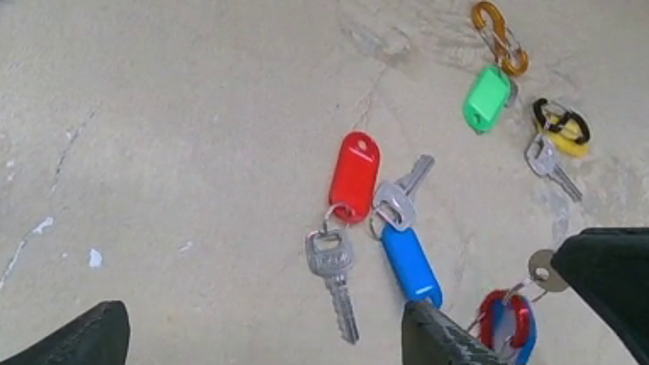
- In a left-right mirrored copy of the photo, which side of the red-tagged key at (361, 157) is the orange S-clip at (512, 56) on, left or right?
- left
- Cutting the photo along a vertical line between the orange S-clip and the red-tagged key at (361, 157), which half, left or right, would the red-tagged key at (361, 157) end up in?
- left
